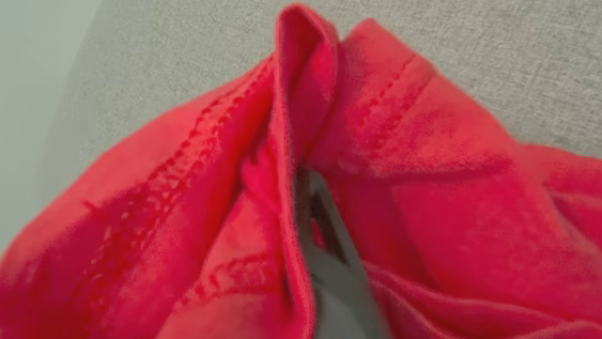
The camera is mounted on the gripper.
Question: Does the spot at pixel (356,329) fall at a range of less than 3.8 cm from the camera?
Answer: Nope.

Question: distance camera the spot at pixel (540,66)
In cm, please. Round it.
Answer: Approximately 18 cm.

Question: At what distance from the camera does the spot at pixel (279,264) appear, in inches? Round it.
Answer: 3 in.

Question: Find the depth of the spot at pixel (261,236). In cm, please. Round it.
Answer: The depth is 8 cm.

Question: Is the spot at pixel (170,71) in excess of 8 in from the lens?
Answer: Yep.

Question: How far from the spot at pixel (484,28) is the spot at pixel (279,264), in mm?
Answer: Just about 157 mm.

